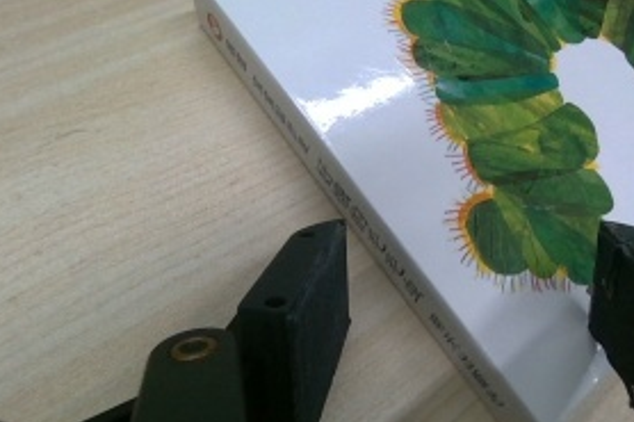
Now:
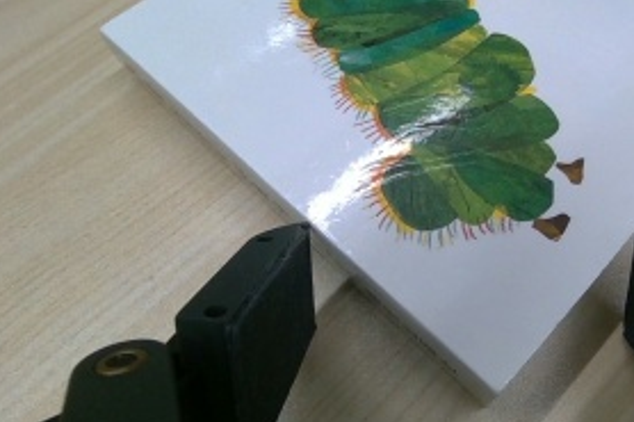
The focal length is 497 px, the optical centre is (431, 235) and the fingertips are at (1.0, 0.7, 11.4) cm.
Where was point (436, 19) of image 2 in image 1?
[523, 73]
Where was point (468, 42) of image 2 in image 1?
[548, 104]
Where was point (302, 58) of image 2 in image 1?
[401, 72]
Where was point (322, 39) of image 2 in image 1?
[421, 60]
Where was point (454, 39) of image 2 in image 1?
[537, 98]
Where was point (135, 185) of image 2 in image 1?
[187, 151]
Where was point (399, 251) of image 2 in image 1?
[476, 288]
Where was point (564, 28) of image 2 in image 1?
[621, 116]
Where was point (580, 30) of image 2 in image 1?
[632, 123]
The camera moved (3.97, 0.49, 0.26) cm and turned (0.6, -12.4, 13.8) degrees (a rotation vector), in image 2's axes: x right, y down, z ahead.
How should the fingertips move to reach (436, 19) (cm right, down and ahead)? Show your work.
In image 1: (523, 73)
Lens distortion: small
With the camera's turn undone = (523, 73) rotated by (-0.6, 12.4, -13.8) degrees = (595, 38)
Shift in x = 595 - 436 = 159 px
Pixels from centre = 595 - 431 = 164 px
Depth = (focal length × move right - pixels from centre × move ahead) / shift = (497 × 3.97 - 164 × 0.26) / 159 = (1973.09 - 42.64) / 159 = 1930.45 / 159 = 12.1 cm
Right of the camera = (x - centre x) × depth / focal length = (436 - 431) × 12.1 / 497 = 0.1 cm
Down from the camera = (y - centre y) × depth / focal length = (19 - 235) × 12.1 / 497 = -5.3 cm
Offset = (right, down, depth) - fingertips = (0.1, -5.3, 12.1) - (1.0, 0.7, 11.4) = (-0.9, -6.0, 0.7) cm
Between the fingers? no
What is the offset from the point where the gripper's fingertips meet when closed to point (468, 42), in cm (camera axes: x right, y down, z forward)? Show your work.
In image 1: (548, 104)
Lens distortion: small
With the camera's turn undone = (548, 104) rotated by (-0.6, 12.4, -13.8) degrees = (630, 61)
Shift in x = 630 - 468 = 162 px
Pixels from centre = 630 - 431 = 199 px
Depth = (focal length × move right - pixels from centre × move ahead) / shift = (497 × 3.97 - 199 × 0.26) / 162 = (1973.09 - 51.74) / 162 = 1921.35 / 162 = 11.9 cm
Right of the camera = (x - centre x) × depth / focal length = (468 - 431) × 11.9 / 497 = 0.9 cm
Down from the camera = (y - centre y) × depth / focal length = (42 - 235) × 11.9 / 497 = -4.6 cm
Offset = (right, down, depth) - fingertips = (0.9, -4.6, 11.9) - (1.0, 0.7, 11.4) = (-0.1, -5.3, 0.5) cm
Between the fingers? no
